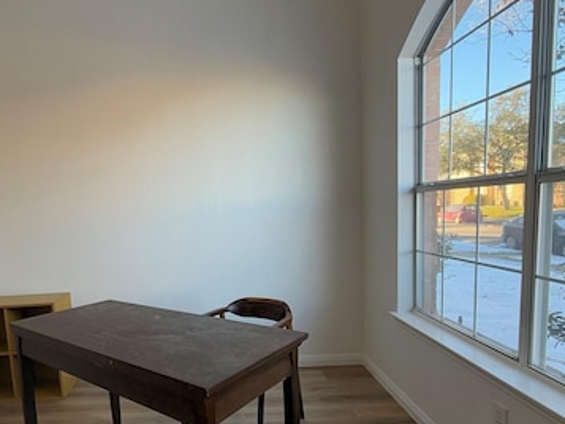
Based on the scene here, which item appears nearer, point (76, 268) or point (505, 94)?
point (505, 94)

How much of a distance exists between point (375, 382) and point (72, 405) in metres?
2.10

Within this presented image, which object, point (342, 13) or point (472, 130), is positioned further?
point (342, 13)

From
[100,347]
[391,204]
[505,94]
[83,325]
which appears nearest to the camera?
[100,347]

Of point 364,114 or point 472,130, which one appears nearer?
point 472,130

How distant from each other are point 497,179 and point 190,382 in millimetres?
1588

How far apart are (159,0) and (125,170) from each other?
1209 mm

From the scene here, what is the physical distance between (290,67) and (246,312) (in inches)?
70.0

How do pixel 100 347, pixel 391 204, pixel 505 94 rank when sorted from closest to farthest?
pixel 100 347
pixel 505 94
pixel 391 204

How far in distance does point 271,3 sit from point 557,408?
2.79 meters

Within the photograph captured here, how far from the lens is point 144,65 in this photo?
2795 millimetres

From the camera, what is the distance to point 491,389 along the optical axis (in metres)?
1.72

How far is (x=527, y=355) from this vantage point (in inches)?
66.6

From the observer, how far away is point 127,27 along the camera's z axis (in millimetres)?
2781

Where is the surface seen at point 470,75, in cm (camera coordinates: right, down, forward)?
(86, -64, 220)

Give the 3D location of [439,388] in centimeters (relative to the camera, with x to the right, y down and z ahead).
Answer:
(77, 91, 207)

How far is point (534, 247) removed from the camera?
1.69m

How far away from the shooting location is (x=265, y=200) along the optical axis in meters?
2.95

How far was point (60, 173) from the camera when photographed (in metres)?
2.67

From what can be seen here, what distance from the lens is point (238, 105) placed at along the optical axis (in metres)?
2.91

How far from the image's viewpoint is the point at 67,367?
4.63 feet

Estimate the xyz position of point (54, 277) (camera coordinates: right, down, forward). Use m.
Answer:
(-1.76, 0.50, 2.66)

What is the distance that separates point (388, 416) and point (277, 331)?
122 centimetres
